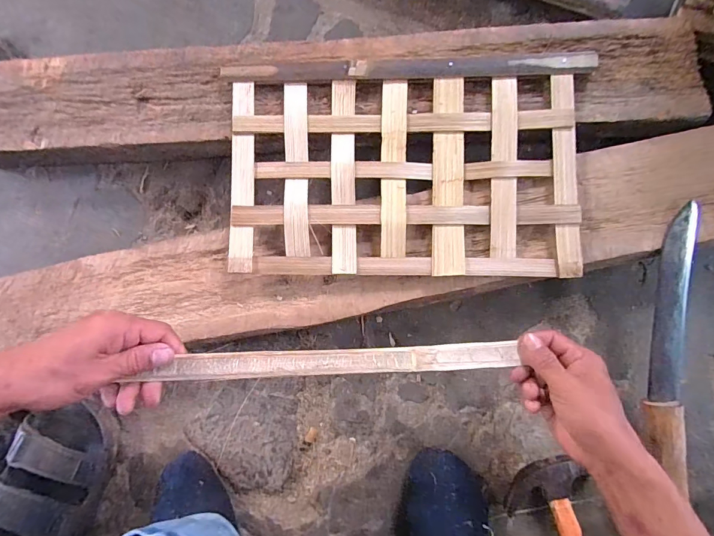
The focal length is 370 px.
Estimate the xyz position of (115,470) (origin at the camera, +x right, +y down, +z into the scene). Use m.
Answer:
(-0.293, 0.245, 0.452)

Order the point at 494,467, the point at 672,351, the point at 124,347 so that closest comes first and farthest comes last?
the point at 124,347
the point at 672,351
the point at 494,467

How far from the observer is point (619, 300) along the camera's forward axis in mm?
420

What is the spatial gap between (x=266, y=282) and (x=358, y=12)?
350mm

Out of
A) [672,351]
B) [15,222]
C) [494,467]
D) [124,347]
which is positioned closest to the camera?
[124,347]

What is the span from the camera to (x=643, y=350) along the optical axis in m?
0.409

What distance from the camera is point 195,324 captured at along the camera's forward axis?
39.7cm

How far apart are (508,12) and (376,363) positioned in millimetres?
436

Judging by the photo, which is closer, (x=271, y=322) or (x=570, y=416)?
(x=570, y=416)

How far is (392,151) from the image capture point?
1.279 ft

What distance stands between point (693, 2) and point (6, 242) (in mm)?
851

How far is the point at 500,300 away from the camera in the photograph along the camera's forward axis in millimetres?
431

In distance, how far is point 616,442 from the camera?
0.291 metres

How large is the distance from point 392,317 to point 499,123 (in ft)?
0.775

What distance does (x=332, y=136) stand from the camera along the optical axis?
39.5cm

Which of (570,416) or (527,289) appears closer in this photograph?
(570,416)

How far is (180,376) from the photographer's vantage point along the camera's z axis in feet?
1.051

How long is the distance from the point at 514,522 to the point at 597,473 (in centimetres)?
16.2

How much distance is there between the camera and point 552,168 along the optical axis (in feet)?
1.243

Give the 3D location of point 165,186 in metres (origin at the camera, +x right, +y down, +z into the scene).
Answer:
(-0.239, -0.101, 0.466)

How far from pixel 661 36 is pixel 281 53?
0.401 metres

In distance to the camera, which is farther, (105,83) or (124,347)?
(105,83)

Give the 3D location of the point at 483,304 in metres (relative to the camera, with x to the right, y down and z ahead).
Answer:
(0.146, 0.043, 0.433)
